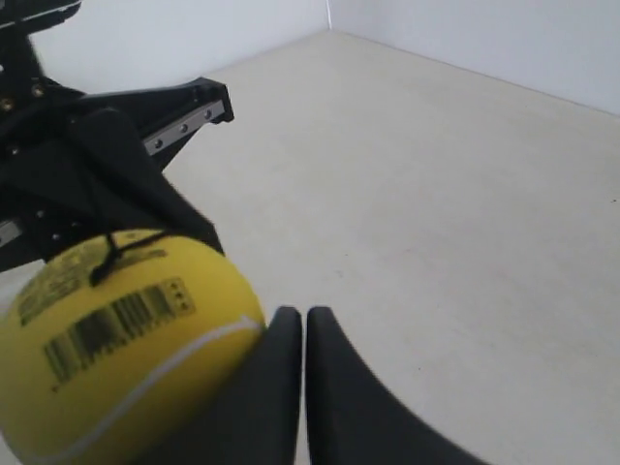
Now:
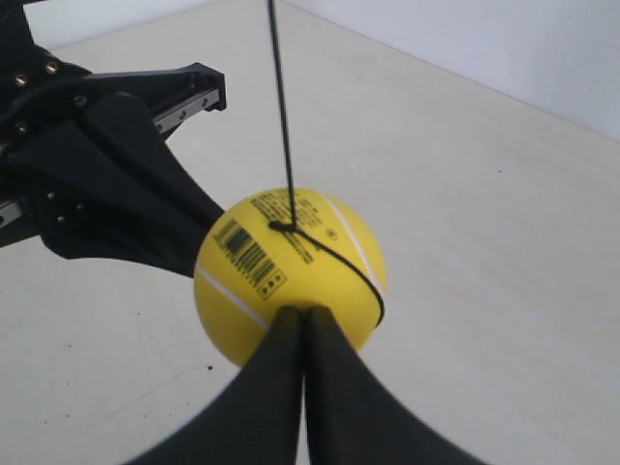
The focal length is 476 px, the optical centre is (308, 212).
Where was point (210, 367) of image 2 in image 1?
hidden
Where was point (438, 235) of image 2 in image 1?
[531, 271]
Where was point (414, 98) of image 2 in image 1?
[494, 121]
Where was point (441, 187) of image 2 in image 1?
[531, 216]
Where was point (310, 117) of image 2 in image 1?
[380, 148]
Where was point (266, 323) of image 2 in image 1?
moved
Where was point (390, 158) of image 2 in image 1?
[470, 186]
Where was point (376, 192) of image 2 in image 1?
[455, 223]
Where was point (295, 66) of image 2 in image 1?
[365, 97]
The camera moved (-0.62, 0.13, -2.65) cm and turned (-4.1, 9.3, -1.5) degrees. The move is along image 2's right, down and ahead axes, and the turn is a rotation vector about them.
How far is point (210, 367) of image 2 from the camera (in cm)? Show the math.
Same point in image 1: hidden, so can't triangulate
Depth by eye ≈ 35.6 cm
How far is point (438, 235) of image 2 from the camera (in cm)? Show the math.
Same point in image 1: (531, 271)
Lens distortion: small
Corrected for the turn = (531, 271) rotated by (4.1, -9.3, 1.5) degrees = (441, 239)
Shift in y = 239 − 235 = 4 px, too small to triangulate
Depth by eye ≈ 45.1 cm
